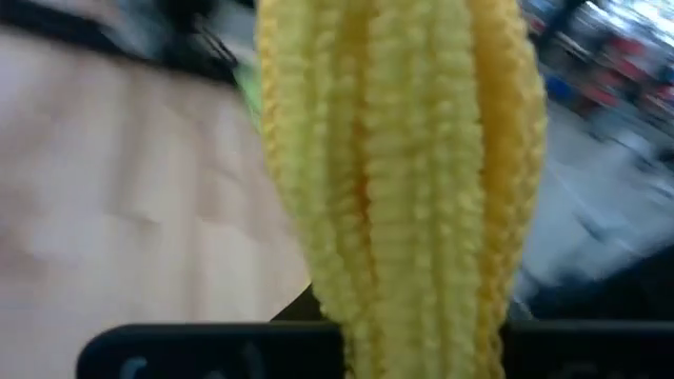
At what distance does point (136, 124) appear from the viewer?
0.401 meters

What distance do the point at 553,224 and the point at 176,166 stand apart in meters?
2.758

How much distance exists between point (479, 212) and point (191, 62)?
0.546 metres

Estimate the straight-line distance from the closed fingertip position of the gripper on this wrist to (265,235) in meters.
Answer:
0.280

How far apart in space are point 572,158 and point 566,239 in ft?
5.595

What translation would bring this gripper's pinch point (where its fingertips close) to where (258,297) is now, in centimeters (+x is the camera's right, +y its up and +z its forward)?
(-8.6, -7.9, 20.9)

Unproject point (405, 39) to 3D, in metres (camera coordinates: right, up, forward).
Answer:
(0.012, 0.028, 0.062)

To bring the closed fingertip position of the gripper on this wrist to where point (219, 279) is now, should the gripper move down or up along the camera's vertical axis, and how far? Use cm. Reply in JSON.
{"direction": "down", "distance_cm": 6.1}

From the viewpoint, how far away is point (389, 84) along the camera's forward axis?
6.3 cm

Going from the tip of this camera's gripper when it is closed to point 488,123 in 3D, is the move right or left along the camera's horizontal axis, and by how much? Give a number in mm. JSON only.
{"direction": "right", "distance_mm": 19}

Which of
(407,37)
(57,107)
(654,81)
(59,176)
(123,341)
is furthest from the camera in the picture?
(654,81)

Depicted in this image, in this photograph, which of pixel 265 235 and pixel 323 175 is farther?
pixel 265 235

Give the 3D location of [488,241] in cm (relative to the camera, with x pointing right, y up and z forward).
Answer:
(2.8, -0.9, 6.5)

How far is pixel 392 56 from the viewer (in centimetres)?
6.2

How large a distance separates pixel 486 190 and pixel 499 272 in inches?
0.62

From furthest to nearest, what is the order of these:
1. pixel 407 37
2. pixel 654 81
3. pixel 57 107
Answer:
pixel 654 81
pixel 57 107
pixel 407 37

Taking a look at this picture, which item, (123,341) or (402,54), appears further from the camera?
(402,54)

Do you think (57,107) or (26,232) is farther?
(57,107)

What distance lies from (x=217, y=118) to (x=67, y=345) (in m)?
0.319

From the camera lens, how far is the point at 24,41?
0.414 meters

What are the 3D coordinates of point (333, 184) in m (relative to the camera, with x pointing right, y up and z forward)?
(-0.001, 0.002, 0.066)

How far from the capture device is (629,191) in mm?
3343

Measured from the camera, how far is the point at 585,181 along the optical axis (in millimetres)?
3375

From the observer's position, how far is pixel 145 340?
0.114 ft

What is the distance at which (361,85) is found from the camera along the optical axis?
6.4 cm

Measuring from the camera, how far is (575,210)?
2825mm

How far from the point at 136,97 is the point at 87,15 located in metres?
0.180
